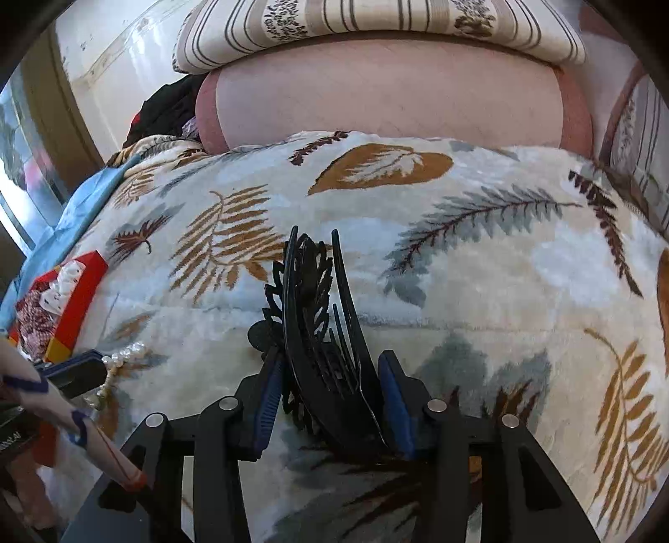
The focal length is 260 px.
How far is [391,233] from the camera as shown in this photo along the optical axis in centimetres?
18.3

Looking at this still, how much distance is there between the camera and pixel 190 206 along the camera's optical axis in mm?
267

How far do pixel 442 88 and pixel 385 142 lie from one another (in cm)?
14.2

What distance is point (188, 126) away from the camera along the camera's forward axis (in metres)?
0.455

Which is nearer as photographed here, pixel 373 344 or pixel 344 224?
pixel 373 344

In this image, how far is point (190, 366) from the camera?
142 mm

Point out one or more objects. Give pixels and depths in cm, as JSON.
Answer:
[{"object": "black ornate hair comb", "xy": [317, 318], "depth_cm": 11.6}, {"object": "pearls", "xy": [121, 354], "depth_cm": 15.2}]

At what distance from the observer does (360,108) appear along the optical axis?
326 mm

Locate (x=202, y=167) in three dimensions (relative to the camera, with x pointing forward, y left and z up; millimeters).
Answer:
(353, 211, 200)

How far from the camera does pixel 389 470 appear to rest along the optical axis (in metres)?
0.096

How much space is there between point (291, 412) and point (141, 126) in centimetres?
86.6

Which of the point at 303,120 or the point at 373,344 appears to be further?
the point at 303,120

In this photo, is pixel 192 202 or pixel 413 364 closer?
pixel 413 364

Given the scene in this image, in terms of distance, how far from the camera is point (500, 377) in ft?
0.358

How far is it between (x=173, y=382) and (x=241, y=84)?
47.4 cm

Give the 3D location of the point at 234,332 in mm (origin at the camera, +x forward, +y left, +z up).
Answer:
(151, 60, -27)

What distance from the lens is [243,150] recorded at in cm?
36.9

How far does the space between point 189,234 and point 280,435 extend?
210 mm
